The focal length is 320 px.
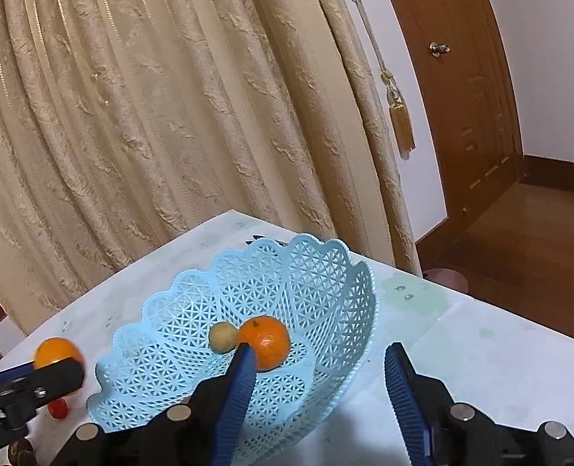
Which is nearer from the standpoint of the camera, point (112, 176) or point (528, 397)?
point (528, 397)

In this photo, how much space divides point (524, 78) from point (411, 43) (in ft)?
3.51

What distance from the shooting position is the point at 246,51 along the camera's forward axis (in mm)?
737

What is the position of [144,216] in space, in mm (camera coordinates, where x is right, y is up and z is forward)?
(-362, 48, 768)

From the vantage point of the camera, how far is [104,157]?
0.70 m

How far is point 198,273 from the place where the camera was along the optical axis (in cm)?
29.0

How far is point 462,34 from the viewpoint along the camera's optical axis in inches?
50.39

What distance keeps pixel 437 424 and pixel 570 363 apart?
0.457 feet

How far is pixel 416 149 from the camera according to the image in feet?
4.09

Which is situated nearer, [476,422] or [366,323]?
[476,422]

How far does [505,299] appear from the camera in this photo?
105.4 centimetres

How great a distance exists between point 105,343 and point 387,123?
1128mm

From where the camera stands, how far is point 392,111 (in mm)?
1106

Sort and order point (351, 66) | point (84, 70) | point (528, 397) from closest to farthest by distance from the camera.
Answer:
point (528, 397), point (84, 70), point (351, 66)

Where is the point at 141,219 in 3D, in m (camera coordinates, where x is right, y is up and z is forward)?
(-0.375, 0.041, 0.774)

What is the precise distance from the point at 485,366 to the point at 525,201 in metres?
1.99

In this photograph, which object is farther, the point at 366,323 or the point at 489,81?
the point at 489,81

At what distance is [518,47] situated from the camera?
1405mm

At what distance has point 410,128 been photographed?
1.14 meters

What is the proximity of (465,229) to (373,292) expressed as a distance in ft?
5.39

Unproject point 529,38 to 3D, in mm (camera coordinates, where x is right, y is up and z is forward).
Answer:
(1427, 1285, 1302)

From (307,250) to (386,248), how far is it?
82.4 cm

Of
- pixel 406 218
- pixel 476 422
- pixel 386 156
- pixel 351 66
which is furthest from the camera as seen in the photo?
pixel 406 218
